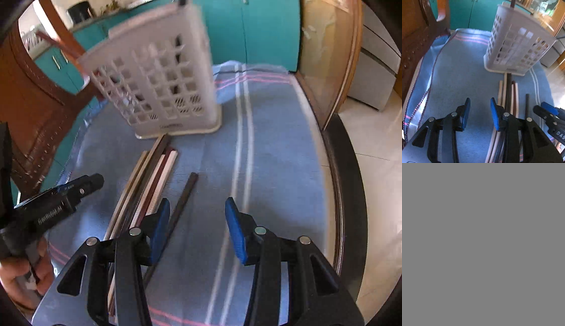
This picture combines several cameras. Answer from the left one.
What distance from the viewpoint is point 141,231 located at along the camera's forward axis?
7.5cm

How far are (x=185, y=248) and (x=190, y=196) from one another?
0.182 feet

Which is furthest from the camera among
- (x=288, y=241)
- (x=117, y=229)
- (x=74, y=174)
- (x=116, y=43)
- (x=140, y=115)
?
(x=74, y=174)

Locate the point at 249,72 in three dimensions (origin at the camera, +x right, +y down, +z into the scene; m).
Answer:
(0.100, -0.175, 0.244)

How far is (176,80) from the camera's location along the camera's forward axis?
0.14 metres

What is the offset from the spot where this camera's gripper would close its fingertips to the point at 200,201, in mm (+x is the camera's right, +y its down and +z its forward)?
(2, 3, 26)

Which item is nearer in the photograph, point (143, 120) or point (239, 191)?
point (239, 191)

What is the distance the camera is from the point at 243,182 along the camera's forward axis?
0.515 ft

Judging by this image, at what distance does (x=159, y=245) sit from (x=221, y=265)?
75mm

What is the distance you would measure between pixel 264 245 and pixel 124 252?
2.67 inches

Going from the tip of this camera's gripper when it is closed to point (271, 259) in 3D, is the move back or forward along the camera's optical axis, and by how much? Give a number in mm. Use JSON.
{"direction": "back", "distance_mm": 76}

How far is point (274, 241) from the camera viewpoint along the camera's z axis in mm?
64

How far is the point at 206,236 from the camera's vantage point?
5.35 inches

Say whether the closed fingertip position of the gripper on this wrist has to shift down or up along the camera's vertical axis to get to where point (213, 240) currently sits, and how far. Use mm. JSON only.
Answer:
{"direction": "down", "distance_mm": 36}

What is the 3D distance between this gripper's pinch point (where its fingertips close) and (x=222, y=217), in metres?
0.03

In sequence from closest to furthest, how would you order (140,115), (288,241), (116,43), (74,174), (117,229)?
(288,241) → (116,43) → (117,229) → (140,115) → (74,174)

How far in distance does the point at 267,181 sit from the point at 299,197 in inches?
1.54

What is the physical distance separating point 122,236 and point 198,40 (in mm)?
154

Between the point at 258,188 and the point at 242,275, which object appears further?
the point at 258,188

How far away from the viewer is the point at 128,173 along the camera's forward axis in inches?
7.80

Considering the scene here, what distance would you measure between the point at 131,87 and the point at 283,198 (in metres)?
0.20

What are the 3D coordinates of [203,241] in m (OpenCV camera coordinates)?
(0.006, 0.075, 0.134)

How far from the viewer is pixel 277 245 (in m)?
0.06

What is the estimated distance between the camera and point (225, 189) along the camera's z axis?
15.8cm

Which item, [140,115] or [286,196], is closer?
[286,196]

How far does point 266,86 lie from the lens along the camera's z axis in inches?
8.63

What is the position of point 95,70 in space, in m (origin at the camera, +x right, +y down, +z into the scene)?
(-0.114, -0.104, 0.120)
